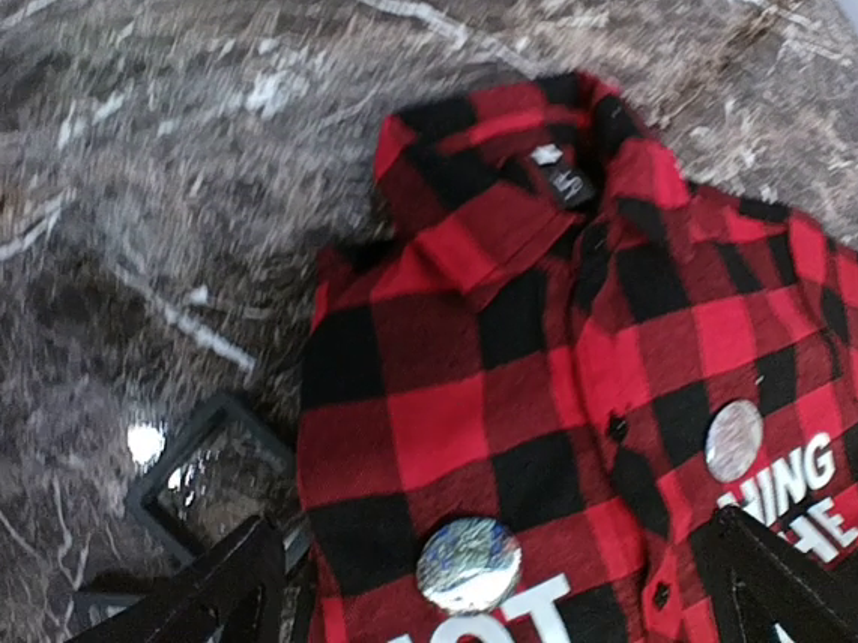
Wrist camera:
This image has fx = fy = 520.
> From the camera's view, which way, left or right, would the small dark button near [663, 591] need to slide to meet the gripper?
Left
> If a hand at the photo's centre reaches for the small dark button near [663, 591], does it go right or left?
Right
